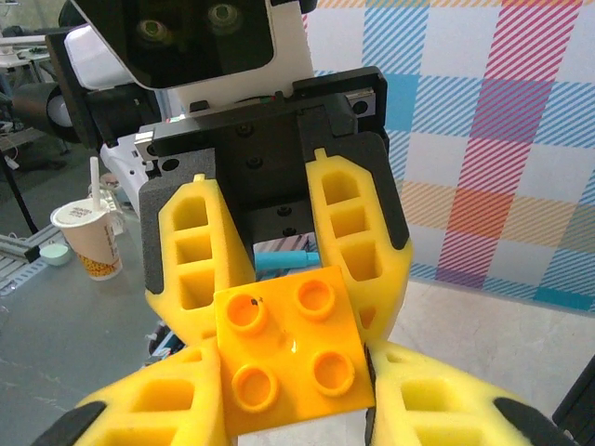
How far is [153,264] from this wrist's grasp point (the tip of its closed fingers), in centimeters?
5.2

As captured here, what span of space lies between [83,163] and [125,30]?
349.1 cm

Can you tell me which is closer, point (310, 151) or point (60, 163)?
point (310, 151)

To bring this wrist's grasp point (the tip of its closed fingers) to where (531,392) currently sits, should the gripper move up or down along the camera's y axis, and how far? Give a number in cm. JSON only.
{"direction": "down", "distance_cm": 18.6}

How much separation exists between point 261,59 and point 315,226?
0.174 ft

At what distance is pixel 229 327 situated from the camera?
0.268 feet

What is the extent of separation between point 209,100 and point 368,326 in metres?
0.103

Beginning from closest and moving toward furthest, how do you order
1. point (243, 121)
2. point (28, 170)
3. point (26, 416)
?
point (243, 121) < point (26, 416) < point (28, 170)

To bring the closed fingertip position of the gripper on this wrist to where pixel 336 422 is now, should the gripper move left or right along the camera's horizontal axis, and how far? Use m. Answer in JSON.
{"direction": "right", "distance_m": 0.052}

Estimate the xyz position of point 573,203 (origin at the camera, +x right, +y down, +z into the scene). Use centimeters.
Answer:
(43.2, -3.1, 55.8)

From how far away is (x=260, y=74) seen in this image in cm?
13.8

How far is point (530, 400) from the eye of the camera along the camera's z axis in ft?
1.533

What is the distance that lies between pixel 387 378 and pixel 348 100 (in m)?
0.096

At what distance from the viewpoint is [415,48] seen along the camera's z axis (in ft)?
1.680

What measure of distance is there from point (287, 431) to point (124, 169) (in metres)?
0.375

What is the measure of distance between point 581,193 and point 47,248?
97.0cm

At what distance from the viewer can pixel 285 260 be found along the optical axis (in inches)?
26.53

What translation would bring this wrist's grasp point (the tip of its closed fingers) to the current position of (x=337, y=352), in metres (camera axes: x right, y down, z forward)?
(0.007, -0.009, -0.018)

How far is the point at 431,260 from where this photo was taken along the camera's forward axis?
27.68 inches

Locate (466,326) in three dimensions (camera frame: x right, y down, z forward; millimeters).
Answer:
(271, 161, 569)

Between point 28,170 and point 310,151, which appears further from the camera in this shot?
point 28,170

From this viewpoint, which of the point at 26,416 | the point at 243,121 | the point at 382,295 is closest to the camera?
the point at 382,295

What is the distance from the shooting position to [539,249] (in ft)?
2.025

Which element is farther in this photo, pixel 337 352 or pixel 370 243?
pixel 370 243

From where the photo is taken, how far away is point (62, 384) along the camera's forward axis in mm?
514

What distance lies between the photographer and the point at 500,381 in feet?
1.606

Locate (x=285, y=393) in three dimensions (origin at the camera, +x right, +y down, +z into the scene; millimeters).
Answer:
(-2, 35, 75)
